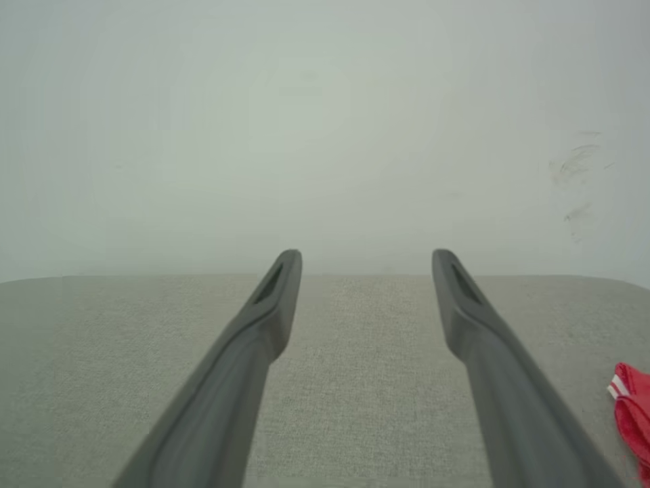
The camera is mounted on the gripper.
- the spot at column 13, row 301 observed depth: 53.5 centimeters
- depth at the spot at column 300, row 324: 38.0 centimeters
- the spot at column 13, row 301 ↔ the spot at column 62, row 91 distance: 41.9 centimeters
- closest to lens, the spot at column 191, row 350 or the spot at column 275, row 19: the spot at column 191, row 350
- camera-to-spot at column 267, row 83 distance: 59.2 centimeters
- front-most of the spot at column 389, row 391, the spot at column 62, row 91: the spot at column 389, row 391
